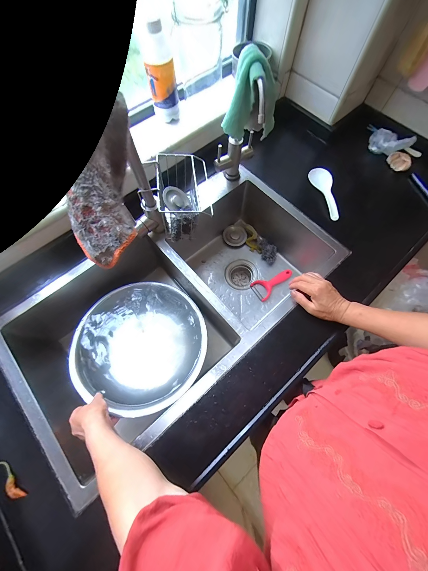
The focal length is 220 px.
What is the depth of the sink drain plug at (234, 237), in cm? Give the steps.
Edge pixels: (222, 235), (247, 235)
Actual span across the view ≈ 8.8 cm
Span in the image = 247 - 222 = 25 px
Distance = focal length · actual span / span in the image = 220 · 8.8 / 25 = 77.4 cm
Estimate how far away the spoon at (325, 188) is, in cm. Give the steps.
Edge pixels: (311, 169), (339, 218)
Actual span across the view ≈ 15.3 cm
Span in the image = √((339 - 311)² + (218 - 169)²) = 56 px
Distance = focal length · actual span / span in the image = 220 · 15.3 / 56 = 60.1 cm
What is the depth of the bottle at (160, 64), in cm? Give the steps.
Edge pixels: (150, 20), (172, 122)
Actual span across the view ≈ 24.8 cm
Span in the image = √((172 - 150)² + (122 - 20)²) = 104 px
Distance = focal length · actual span / span in the image = 220 · 24.8 / 104 = 52.5 cm
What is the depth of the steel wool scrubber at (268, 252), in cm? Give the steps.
Edge pixels: (259, 236), (271, 265)
Actual span across the view ≈ 10.5 cm
Span in the image = √((271 - 259)² + (265 - 236)²) = 31 px
Distance = focal length · actual span / span in the image = 220 · 10.5 / 31 = 74.5 cm
